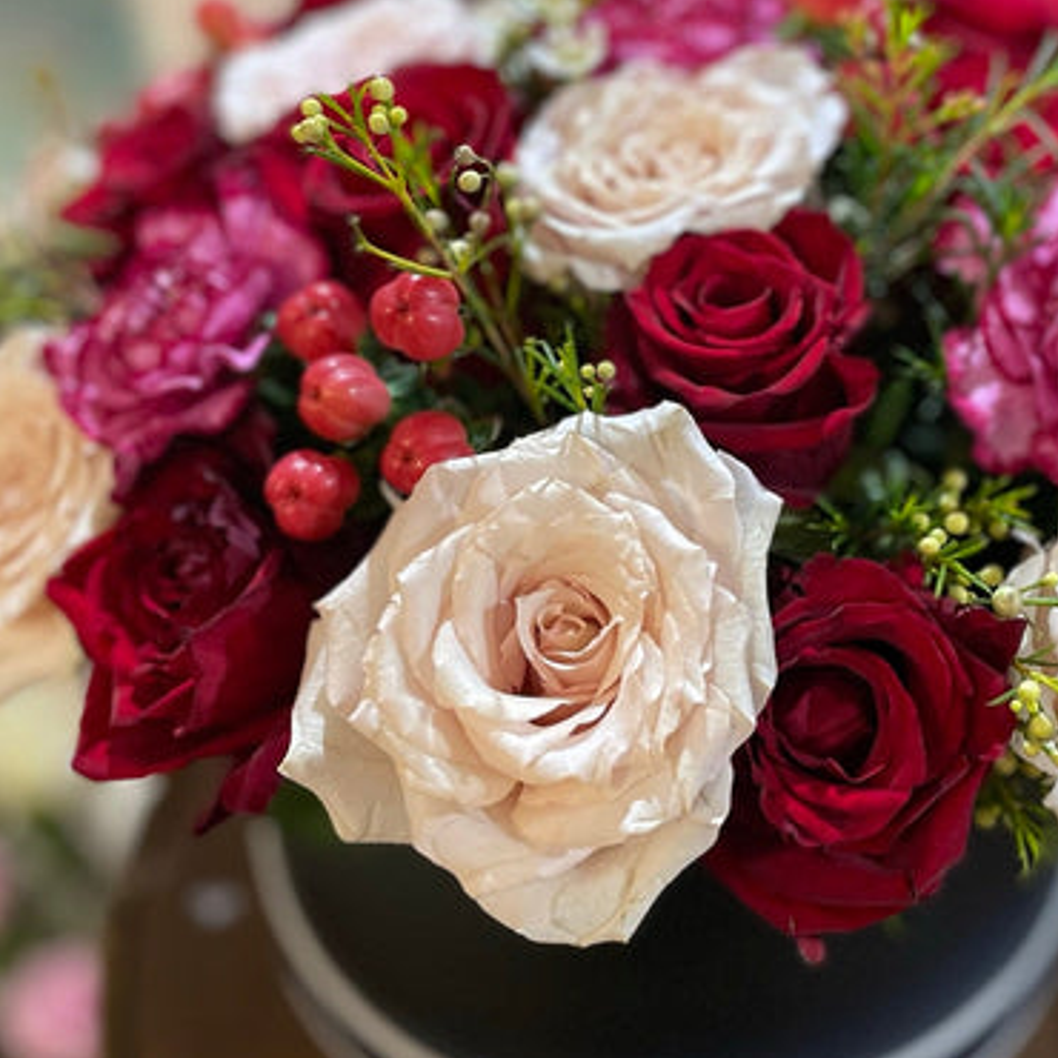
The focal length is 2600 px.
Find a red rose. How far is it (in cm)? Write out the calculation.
Pixel: (864, 750)
Edges: (796, 933), (922, 590)
Span in the image = √((922 − 796)² + (933 − 590)²) = 365 px
True span ≈ 6.7 cm
Distance = focal length × true span ÷ span in the image = 2600 × 6.7 ÷ 365 = 47.7 cm
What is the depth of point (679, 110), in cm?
54.2
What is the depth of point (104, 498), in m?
0.536
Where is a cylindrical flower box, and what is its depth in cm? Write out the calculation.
Pixel: (661, 1019)
Edges: (295, 1002), (1027, 1030)
Span in the image = √((1027 − 295)² + (1030 − 1002)²) = 733 px
True span ≈ 15.9 cm
Distance = focal length × true span ÷ span in the image = 2600 × 15.9 ÷ 733 = 56.4 cm
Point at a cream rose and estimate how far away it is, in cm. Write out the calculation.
Pixel: (547, 670)
Edges: (438, 859), (690, 418)
Span in the image = √((690 − 438)² + (859 − 418)²) = 508 px
True span ≈ 9.1 cm
Distance = focal length × true span ÷ span in the image = 2600 × 9.1 ÷ 508 = 46.6 cm
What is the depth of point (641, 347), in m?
0.499
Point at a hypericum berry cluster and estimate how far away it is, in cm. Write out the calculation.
Pixel: (361, 396)
Edges: (313, 539), (404, 273)
Span in the image = √((404 − 313)² + (539 − 273)²) = 281 px
True span ≈ 5.4 cm
Distance = focal length × true span ÷ span in the image = 2600 × 5.4 ÷ 281 = 50.0 cm
